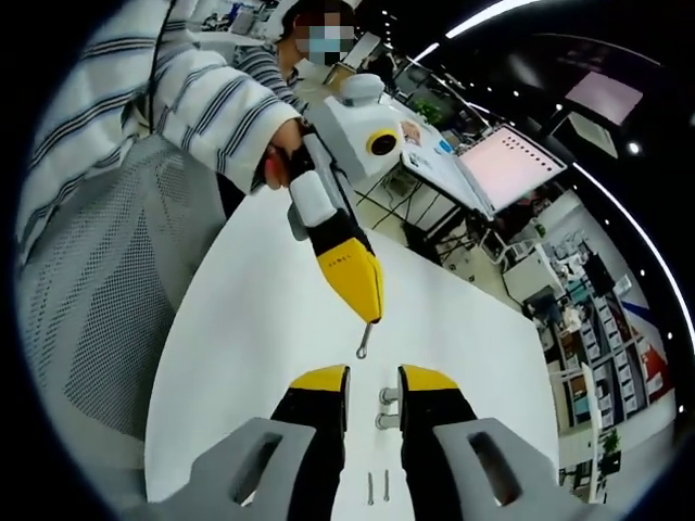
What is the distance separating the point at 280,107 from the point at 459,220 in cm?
67.6

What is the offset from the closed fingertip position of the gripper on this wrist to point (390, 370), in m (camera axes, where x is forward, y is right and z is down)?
(0.196, 0.039, 0.096)

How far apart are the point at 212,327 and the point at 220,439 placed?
0.131 m

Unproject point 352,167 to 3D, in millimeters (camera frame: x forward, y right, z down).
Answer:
(182, -8, -83)

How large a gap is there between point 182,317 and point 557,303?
4149 millimetres

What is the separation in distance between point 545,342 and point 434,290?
4143mm

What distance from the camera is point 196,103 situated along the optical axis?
121mm

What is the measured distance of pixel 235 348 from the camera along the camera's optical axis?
22.4cm

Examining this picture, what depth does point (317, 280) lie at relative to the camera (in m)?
0.346

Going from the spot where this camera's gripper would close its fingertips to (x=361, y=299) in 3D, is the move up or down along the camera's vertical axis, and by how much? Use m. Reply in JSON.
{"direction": "up", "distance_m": 0.044}

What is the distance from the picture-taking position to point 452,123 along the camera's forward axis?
4.285 metres

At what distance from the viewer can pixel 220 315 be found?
0.235 metres

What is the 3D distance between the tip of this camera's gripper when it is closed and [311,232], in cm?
8.8

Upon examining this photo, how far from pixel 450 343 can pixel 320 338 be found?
0.911ft

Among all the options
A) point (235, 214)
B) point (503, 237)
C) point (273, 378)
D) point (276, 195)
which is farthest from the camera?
point (503, 237)

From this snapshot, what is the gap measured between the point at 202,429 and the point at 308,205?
0.802ft

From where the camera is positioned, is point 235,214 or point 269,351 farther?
point 235,214

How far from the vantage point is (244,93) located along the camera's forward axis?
0.449 ft

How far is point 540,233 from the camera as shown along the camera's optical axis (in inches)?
113.85

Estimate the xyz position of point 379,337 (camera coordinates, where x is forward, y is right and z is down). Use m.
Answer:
(0.348, 0.027, 0.110)

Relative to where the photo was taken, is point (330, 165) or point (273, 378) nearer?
point (330, 165)

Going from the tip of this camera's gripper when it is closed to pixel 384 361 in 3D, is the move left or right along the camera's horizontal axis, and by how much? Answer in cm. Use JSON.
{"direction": "right", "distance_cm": 3.0}

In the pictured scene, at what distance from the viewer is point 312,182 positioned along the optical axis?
126 mm

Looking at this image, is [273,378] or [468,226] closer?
[273,378]

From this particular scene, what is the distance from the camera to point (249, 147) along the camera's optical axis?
15.2 centimetres

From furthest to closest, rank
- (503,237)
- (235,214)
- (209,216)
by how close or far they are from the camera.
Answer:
(503,237) → (235,214) → (209,216)

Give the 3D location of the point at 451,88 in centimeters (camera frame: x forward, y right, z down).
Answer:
(386.6, 206.7, -413.7)
